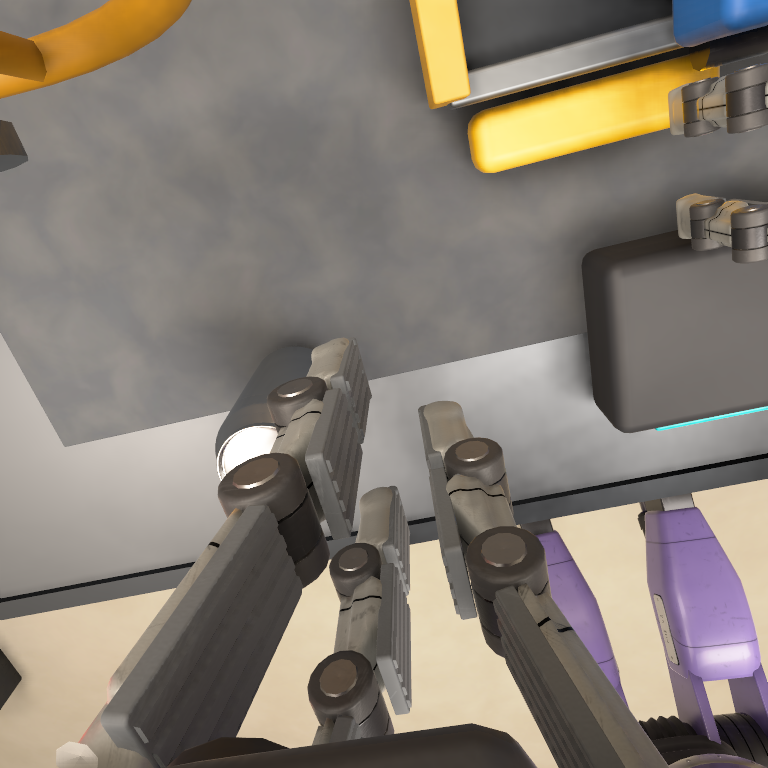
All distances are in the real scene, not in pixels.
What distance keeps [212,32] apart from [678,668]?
900 millimetres

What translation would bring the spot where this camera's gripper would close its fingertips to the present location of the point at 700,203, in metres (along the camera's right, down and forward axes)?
(0.149, -0.113, 0.106)

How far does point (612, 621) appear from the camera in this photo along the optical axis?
1578 millimetres

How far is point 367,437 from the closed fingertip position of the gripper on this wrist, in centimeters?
26.4

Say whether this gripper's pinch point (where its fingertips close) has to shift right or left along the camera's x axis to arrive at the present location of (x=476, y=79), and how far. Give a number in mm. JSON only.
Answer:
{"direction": "right", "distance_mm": 44}

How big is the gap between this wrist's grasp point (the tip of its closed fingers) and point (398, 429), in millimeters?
260

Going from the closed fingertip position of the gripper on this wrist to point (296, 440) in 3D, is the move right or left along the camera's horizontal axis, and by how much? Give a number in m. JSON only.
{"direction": "left", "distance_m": 0.024}

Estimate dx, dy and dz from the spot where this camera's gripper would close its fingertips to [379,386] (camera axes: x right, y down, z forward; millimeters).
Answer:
(-10, -23, 245)

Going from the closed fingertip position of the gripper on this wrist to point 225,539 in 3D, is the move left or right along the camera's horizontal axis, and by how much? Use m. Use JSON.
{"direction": "left", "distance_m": 0.030}

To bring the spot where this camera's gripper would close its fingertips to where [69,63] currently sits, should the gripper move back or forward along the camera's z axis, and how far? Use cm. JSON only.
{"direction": "forward", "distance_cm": 7.2}

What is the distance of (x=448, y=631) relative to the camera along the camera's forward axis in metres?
1.601

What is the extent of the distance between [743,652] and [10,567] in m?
0.862

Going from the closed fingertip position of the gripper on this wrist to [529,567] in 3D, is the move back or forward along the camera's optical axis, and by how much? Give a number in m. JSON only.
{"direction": "back", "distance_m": 0.058}

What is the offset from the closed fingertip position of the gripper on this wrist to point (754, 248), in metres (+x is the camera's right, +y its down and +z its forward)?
(0.152, -0.083, 0.073)

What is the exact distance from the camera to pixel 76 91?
318mm

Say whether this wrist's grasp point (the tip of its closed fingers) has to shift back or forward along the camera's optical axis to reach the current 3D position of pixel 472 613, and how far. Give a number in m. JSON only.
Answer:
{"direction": "back", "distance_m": 0.041}

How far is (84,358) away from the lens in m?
0.388

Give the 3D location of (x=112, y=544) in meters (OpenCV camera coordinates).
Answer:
(-0.238, 0.141, 0.461)

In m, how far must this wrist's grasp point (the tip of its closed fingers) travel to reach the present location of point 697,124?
0.216

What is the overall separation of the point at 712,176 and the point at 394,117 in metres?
0.205
